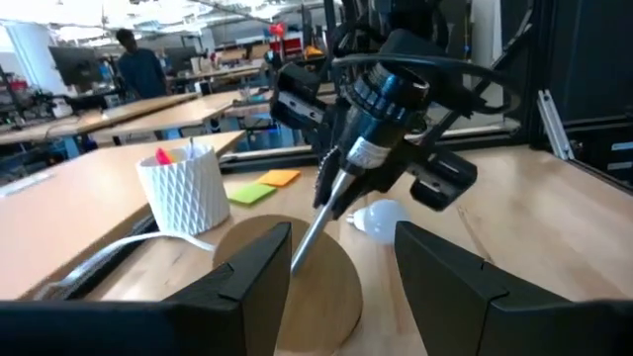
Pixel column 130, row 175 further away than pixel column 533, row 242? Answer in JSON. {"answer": true}
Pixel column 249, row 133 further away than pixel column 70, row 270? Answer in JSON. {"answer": true}
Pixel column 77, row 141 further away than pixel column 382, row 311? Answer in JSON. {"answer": true}
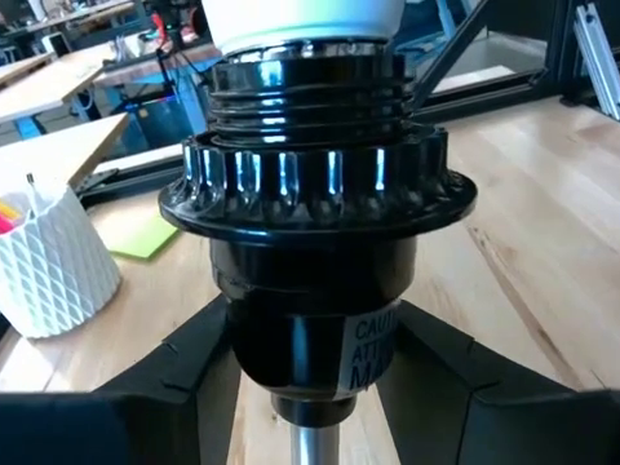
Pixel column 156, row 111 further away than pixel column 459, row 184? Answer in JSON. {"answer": true}
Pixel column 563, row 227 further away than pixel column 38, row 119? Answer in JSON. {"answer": false}
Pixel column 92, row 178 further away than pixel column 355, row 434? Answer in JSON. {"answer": true}
